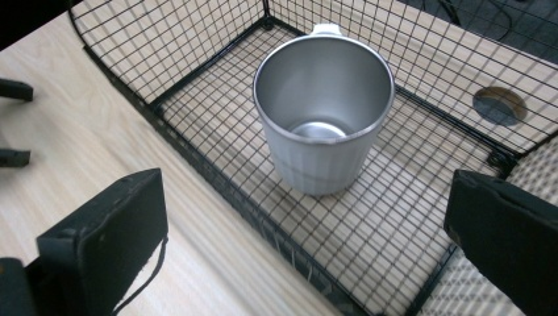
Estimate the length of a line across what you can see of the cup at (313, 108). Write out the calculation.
Real span ~ 11.5 cm
Endpoints: (280, 174), (350, 38)
Apparent span = sqrt((350 - 280)**2 + (174 - 38)**2) = 153 px
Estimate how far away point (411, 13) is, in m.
0.358
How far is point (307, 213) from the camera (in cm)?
25.3
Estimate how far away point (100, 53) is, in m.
0.378
